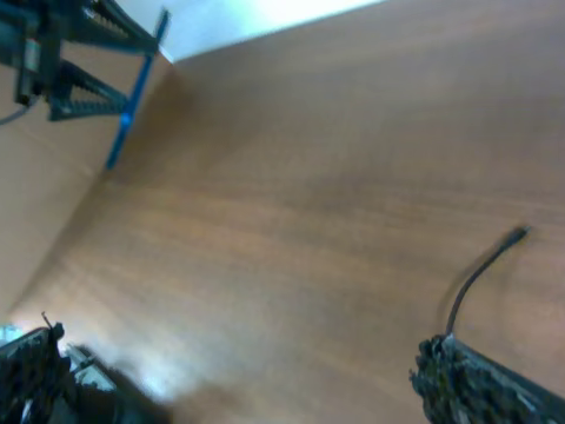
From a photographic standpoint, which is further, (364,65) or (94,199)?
(94,199)

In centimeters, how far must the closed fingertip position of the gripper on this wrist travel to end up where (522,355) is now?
30.1

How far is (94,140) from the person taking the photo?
0.936 m

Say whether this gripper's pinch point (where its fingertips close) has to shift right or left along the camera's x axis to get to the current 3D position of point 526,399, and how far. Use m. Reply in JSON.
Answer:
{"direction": "right", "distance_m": 0.050}

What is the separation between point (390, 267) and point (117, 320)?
44.2 centimetres

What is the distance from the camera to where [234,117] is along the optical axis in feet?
2.411

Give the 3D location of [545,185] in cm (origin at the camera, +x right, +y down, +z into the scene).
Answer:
(23.8, -2.4, 37.0)

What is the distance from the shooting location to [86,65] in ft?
2.995

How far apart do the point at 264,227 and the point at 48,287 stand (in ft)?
1.869

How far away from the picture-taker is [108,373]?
21.49 inches

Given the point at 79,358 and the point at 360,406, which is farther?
the point at 79,358

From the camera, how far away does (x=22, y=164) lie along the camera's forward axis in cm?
81.6

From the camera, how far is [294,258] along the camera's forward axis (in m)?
0.476

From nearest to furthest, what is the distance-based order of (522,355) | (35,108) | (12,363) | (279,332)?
(12,363), (522,355), (279,332), (35,108)

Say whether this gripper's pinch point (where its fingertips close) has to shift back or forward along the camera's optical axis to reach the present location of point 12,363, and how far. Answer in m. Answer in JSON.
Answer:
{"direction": "back", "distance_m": 0.023}

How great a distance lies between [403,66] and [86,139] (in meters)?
0.758

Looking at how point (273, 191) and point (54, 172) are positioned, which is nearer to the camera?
point (273, 191)

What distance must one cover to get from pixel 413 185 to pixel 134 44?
0.321 m

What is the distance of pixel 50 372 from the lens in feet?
0.281

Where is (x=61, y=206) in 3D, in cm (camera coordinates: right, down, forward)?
(-54.0, -1.3, 88.5)

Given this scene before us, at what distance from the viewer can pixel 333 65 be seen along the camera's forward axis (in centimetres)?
64.9

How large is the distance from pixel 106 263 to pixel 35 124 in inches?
15.83

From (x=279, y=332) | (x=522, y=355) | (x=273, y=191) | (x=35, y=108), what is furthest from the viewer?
(x=35, y=108)

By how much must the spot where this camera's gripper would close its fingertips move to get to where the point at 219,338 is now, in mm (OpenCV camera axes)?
(-69, 123, 377)

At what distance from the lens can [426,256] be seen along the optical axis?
0.392 metres

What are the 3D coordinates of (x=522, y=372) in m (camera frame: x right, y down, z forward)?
(0.180, 0.122, 0.306)

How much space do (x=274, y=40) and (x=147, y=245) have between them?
0.504m
